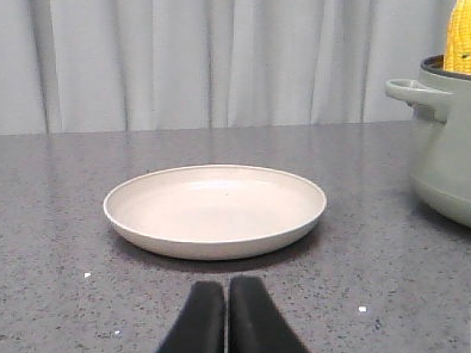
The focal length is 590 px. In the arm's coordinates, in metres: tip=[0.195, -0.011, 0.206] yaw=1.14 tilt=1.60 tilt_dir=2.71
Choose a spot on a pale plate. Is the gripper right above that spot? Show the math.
Pale plate: at (211, 212)
Going straight down, the gripper lands: below the picture
Error right in the picture: about -0.007 m
Error up in the picture: about 0.403 m
Picture right, in the arm's axes = (cos(yaw), sin(yaw)) = (cos(1.14), sin(1.14)) = (0.418, 0.909)
Picture up, in the arm's axes = (-sin(yaw), cos(yaw)) = (-0.909, 0.418)
Move = error right * picture right + error up * picture up = -0.007 * (0.418, 0.909) + 0.403 * (-0.909, 0.418) = (-0.369, 0.162) m
New position = tip + move = (0.195, -0.011) + (-0.369, 0.162) = (-0.174, 0.151) m
Length of the move = sqrt((-0.369)^2 + 0.162^2) = 0.403 m
Lined up (within 0.02 m)? 0.403 >= 0.02, so no
